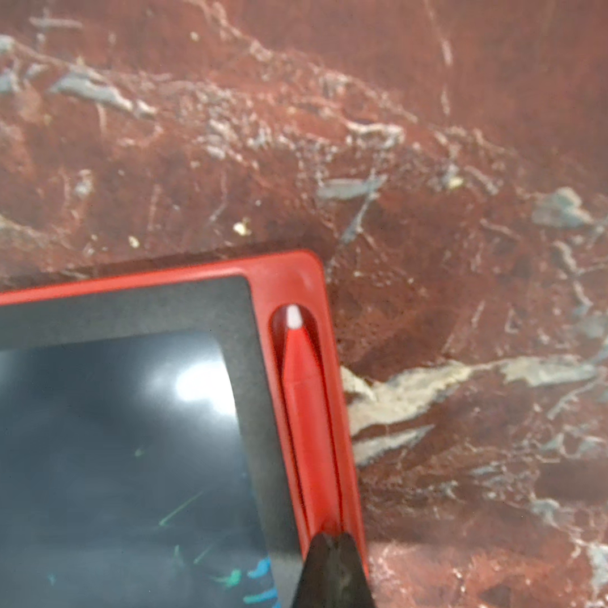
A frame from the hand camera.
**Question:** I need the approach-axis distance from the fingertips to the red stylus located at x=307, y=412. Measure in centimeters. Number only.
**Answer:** 0.7

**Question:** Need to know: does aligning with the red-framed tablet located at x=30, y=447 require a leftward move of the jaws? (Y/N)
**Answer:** Y

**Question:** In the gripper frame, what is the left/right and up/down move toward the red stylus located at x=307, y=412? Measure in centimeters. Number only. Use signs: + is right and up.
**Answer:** [-0.6, 3.5]

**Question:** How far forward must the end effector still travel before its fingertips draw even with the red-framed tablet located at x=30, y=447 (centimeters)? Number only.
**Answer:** 1.0

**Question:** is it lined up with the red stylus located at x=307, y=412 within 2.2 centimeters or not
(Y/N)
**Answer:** N

